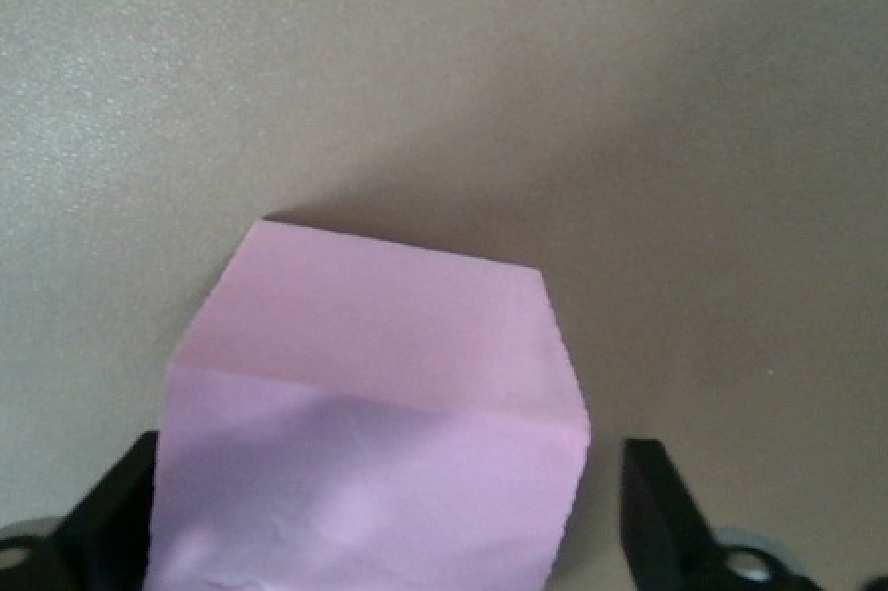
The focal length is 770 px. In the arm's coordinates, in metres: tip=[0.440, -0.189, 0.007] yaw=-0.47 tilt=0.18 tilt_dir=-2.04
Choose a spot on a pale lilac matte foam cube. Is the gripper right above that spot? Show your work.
Pale lilac matte foam cube: at (366, 477)
Where the gripper would land: (407, 436)
Offset right in the image ≈ -0.001 m
Offset up in the image ≈ 0.033 m, after correcting for the viewing angle (in raw pixels, the point is below the landing spot)
Image right, in the arm's axes = (cos(yaw), sin(yaw)) = (cos(-0.47), sin(-0.47)) = (0.892, -0.453)
Image up, in the arm's axes = (-sin(yaw), cos(yaw)) = (0.453, 0.892)
Move = offset right * image right + offset up * image up = -0.001 * (0.892, -0.453) + 0.033 * (0.453, 0.892) = (0.014, 0.030) m
Target = tip + move = (0.440, -0.189) + (0.014, 0.030) = (0.454, -0.159) m
Length of the move = sqrt(0.014^2 + 0.030^2) = 0.033 m
Lined up (within 0.02 m)? 0.033 >= 0.02, so no
